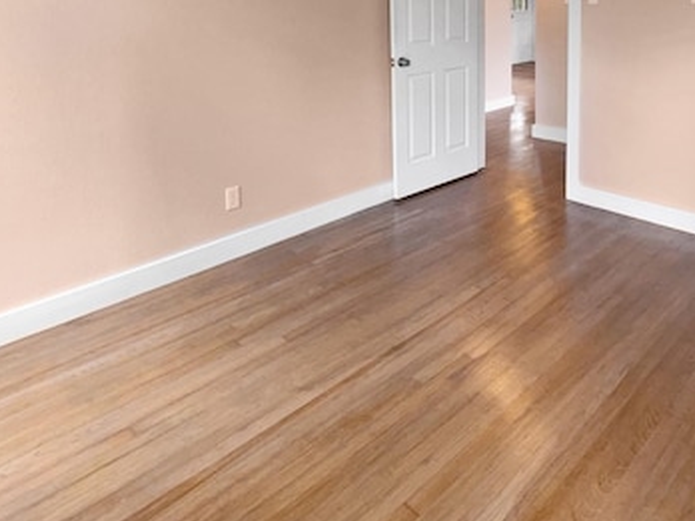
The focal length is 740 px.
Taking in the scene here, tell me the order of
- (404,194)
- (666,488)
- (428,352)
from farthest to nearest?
(404,194)
(428,352)
(666,488)

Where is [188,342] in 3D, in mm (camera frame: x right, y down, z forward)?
(-672, 351, 3331)

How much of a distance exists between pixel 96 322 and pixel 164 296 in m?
0.36

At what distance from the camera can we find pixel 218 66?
4.00 metres

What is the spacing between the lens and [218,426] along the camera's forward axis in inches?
105

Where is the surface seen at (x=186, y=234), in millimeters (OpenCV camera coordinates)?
(-836, -142, 4066)

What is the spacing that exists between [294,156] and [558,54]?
128 inches

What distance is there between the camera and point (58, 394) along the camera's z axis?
2.98 meters

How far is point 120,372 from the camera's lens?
3.11 metres

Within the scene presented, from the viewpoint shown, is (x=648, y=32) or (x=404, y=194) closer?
(x=648, y=32)

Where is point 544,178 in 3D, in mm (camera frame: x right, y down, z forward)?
(1519, -631, 5553)

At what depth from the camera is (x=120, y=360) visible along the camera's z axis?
3214 millimetres

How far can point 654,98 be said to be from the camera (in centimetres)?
427

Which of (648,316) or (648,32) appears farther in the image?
(648,32)

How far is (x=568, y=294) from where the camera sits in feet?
11.5

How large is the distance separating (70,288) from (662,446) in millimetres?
2690

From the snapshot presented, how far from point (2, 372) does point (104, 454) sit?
0.88 metres

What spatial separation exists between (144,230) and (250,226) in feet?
2.21

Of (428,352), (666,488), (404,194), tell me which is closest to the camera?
(666,488)

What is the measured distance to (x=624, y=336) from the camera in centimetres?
304

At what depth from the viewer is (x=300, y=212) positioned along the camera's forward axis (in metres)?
4.63

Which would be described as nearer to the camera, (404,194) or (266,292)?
(266,292)

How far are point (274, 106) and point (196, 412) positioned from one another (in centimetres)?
212
